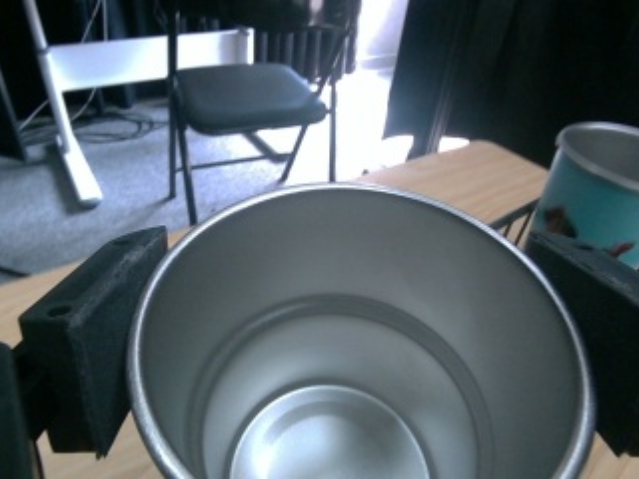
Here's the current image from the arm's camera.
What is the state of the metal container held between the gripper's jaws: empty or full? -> Empty and open-topped
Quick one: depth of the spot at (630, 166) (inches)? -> 11.4
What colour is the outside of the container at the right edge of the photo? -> The outside of that container is mainly teal.
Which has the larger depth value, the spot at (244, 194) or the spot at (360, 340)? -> spot at (244, 194)
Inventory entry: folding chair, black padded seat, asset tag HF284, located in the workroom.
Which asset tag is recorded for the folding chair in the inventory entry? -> Asset tag HF284
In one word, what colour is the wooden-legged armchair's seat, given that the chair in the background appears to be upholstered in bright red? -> Black
